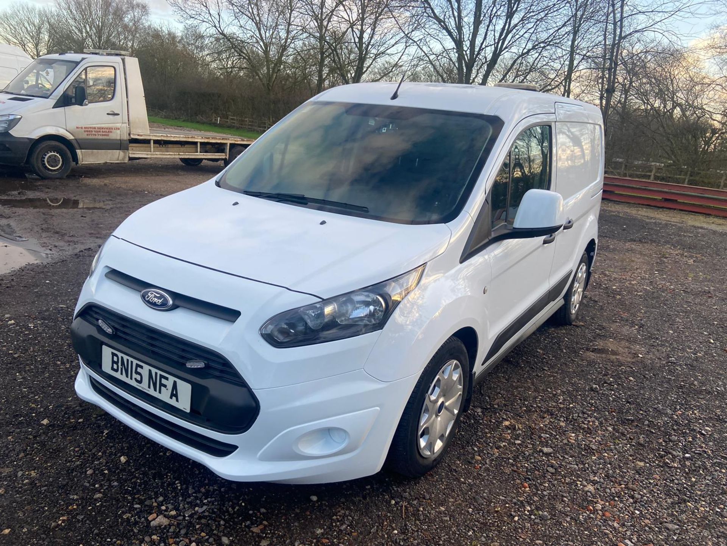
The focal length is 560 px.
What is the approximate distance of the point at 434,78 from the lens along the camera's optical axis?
20.0 meters

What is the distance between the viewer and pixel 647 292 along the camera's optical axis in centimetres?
685

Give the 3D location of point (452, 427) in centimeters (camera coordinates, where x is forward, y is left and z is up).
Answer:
(300, -48, -83)

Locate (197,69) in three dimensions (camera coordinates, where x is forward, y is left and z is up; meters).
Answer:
(35.53, 10.56, 12.87)

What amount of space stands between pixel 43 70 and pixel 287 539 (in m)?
11.4

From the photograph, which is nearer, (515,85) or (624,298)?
(515,85)

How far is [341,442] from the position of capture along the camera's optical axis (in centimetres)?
232

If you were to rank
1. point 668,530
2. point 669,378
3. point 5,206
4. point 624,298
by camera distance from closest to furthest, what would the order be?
point 668,530 → point 669,378 → point 624,298 → point 5,206

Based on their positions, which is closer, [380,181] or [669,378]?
[380,181]

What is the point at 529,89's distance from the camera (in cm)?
448

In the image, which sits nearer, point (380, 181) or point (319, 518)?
point (319, 518)

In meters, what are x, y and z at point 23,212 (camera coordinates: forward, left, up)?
(8.11, 4.92, 0.87)

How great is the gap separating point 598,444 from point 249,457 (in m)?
2.20

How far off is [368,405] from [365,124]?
198cm

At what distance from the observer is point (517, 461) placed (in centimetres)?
314

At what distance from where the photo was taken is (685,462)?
3275 mm

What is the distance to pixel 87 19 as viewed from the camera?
1784 inches

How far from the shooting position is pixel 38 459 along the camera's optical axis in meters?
2.76

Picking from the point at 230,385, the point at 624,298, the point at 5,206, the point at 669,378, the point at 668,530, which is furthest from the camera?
the point at 5,206

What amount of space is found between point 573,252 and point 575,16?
15.6m

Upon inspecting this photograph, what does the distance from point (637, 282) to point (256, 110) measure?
29.9 metres

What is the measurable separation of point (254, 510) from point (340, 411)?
713 mm

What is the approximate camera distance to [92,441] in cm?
294
